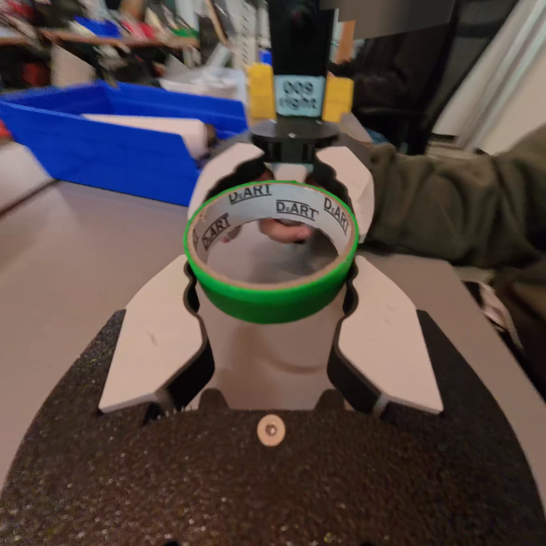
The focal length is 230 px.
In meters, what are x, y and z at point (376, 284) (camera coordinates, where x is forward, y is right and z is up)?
(0.099, 0.045, -0.005)

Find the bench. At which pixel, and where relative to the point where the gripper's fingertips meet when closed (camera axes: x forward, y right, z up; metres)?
(74, 266), offset (0.107, -0.217, -0.003)

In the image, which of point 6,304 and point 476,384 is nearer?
point 476,384

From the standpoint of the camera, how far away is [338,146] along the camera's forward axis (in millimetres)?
173

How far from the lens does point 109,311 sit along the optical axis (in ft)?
0.705

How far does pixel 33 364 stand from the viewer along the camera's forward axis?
178 millimetres

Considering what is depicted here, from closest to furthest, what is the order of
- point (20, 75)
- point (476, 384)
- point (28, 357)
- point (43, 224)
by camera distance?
point (476, 384)
point (28, 357)
point (43, 224)
point (20, 75)

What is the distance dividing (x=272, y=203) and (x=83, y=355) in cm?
11.9

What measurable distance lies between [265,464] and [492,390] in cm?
23.8

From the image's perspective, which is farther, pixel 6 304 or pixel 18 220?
pixel 18 220

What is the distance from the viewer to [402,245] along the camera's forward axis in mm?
297

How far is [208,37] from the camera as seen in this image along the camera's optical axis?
3.216 m

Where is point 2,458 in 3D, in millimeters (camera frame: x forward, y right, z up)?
(140, -165, -113)

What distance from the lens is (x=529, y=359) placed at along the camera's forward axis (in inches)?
8.58

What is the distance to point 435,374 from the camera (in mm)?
64

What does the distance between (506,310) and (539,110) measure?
11.955 feet

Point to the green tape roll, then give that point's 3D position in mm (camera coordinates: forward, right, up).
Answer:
(272, 266), at (272, -1, 8)

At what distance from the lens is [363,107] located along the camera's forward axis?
0.805 metres

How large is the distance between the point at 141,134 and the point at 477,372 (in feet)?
1.363
